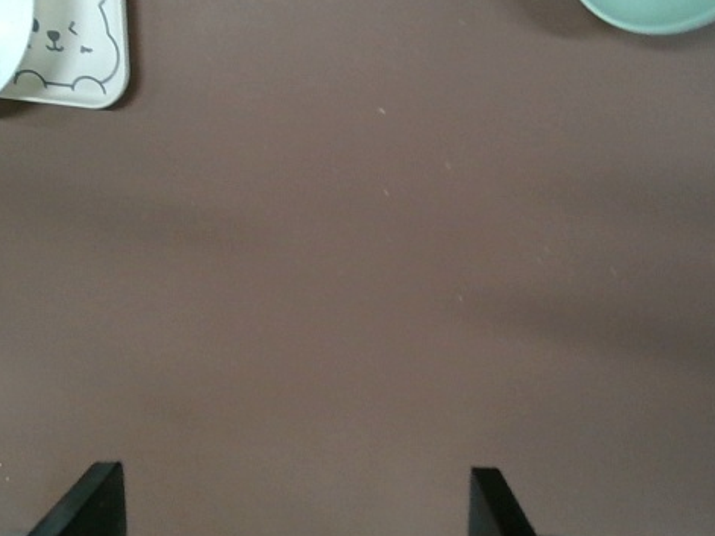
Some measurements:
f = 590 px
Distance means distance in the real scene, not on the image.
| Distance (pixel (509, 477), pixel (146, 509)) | 40.1 centimetres |
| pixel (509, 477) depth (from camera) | 54.3 centimetres |
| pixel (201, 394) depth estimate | 57.7 centimetres |
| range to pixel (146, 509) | 65.2 centimetres |
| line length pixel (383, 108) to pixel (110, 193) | 25.6 centimetres |
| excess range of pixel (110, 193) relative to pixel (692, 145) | 10.3 centimetres |
